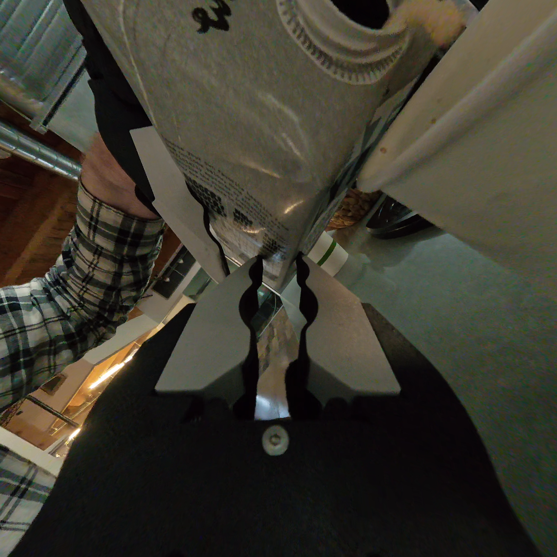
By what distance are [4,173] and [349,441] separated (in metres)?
3.294

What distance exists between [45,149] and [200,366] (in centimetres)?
218.7

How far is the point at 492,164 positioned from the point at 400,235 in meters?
0.258

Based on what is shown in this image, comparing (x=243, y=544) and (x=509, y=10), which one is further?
(x=509, y=10)

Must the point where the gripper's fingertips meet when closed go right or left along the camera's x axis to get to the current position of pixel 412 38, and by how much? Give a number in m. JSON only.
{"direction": "right", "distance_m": 0.026}

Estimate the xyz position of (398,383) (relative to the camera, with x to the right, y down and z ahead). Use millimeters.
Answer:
(33, 29, 65)

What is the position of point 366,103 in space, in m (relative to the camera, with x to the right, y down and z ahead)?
(0.020, -0.039, 0.052)

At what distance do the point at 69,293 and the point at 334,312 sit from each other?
0.367 meters

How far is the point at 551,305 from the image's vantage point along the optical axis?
0.106 metres

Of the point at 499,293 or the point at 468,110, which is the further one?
the point at 499,293

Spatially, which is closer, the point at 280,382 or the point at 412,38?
the point at 412,38

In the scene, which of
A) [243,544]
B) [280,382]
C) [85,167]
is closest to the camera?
[243,544]

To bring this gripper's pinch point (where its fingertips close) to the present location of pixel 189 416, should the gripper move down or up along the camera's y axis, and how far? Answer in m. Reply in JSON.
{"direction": "down", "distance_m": 0.049}

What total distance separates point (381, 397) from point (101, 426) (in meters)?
0.069

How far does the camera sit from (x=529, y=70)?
0.035 m

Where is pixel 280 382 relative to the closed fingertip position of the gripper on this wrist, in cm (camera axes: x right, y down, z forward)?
(0.3, 18.8, 23.8)

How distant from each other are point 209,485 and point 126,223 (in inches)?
10.49

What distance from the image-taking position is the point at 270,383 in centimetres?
45.4

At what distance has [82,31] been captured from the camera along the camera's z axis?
0.423 ft

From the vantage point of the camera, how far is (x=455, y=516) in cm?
4.0

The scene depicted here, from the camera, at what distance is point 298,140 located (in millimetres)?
61

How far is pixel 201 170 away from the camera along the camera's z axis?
9.1 centimetres

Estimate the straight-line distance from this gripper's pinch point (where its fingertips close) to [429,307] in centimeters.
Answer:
11.6

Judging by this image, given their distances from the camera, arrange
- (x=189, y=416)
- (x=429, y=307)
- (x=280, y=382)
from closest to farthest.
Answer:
(x=189, y=416) < (x=429, y=307) < (x=280, y=382)

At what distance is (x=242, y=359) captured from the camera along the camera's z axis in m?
0.071

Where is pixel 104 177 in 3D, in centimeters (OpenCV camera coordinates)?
(-14.8, -8.5, 19.8)

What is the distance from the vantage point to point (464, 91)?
79 mm
